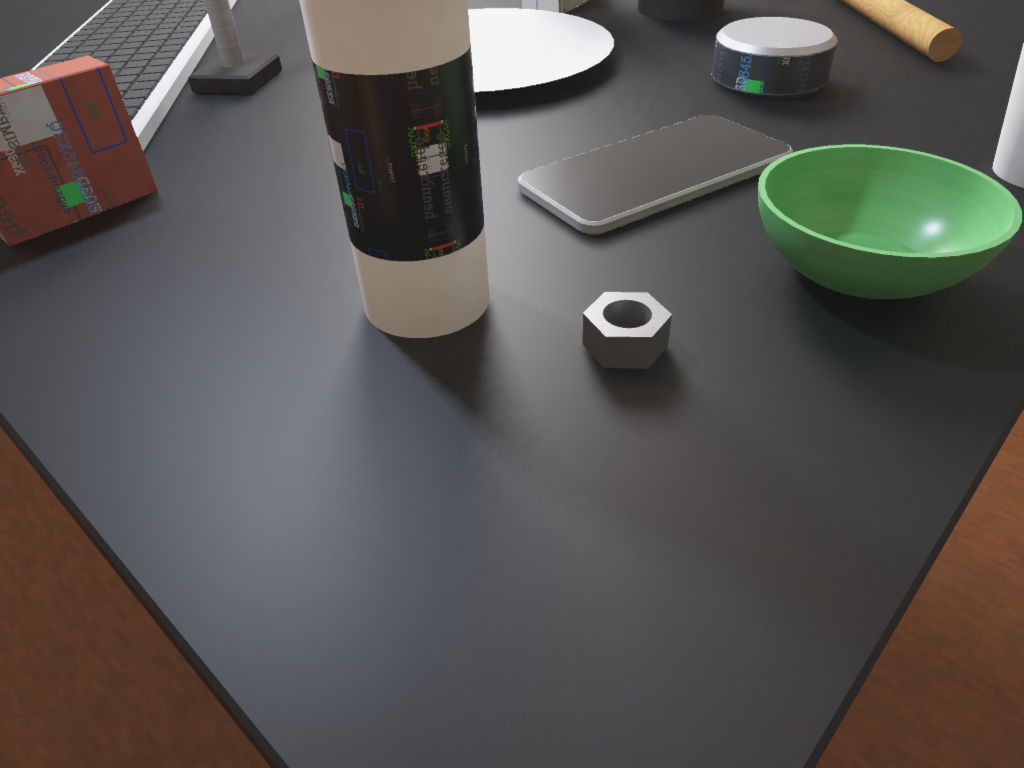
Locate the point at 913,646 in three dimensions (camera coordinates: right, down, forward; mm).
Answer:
(582, 381, 1059)

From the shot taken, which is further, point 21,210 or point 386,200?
point 21,210

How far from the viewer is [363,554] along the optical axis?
24.1cm

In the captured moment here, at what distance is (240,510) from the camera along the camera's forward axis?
0.257 m

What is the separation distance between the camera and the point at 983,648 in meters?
1.052

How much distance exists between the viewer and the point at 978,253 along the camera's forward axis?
0.957 feet

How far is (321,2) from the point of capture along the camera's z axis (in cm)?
24.4

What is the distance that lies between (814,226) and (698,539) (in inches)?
8.29

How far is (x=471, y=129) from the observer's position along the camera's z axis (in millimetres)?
287

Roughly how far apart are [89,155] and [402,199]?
0.809 feet

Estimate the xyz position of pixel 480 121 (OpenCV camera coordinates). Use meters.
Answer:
(-0.022, -0.187, 0.520)

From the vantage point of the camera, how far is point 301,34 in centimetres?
70.5

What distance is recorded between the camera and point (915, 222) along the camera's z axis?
0.364m

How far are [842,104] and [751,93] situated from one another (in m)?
0.063

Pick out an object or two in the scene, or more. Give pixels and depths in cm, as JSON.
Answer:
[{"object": "bowl", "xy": [884, 218], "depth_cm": 37.2}, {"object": "nut", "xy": [626, 341], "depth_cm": 29.7}]

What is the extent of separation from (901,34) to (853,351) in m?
0.434

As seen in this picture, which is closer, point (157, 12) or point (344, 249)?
point (344, 249)
